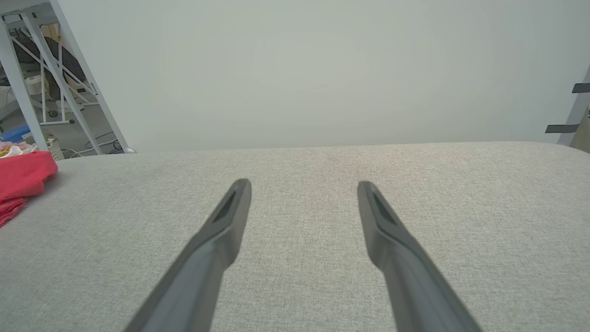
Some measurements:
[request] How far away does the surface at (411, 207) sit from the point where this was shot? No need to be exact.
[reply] Its depth is about 0.30 meters.
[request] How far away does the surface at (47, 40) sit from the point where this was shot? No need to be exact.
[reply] Its depth is about 1.96 meters.
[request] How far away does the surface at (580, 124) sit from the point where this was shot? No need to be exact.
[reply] Its depth is about 0.56 meters.
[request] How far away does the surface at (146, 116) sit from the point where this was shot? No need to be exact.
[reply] Its depth is about 0.77 meters.
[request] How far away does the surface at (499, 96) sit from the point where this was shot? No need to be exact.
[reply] Its depth is about 0.56 meters.
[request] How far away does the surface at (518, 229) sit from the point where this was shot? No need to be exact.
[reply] Its depth is about 0.26 meters.
